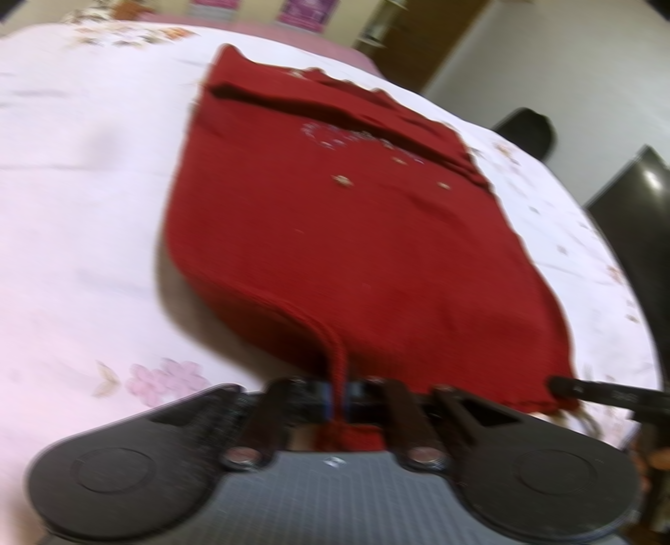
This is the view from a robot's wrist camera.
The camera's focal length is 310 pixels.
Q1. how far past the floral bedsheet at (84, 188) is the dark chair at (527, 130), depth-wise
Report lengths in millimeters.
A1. That's about 1788 millimetres.

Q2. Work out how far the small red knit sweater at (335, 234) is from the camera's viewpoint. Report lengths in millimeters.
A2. About 226 millimetres.

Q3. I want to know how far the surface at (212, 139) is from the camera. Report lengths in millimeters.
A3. About 222 millimetres from the camera.

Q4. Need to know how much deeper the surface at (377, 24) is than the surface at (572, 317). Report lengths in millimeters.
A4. About 1905 millimetres further away.

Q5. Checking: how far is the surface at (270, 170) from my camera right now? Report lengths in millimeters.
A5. About 235 millimetres.

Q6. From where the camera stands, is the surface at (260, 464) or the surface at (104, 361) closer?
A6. It looks like the surface at (260, 464) is nearer.

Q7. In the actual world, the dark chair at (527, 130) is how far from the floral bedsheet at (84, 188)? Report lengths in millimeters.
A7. Best guess: 2789 millimetres.

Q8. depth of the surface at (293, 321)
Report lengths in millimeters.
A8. Somewhere near 145 millimetres.

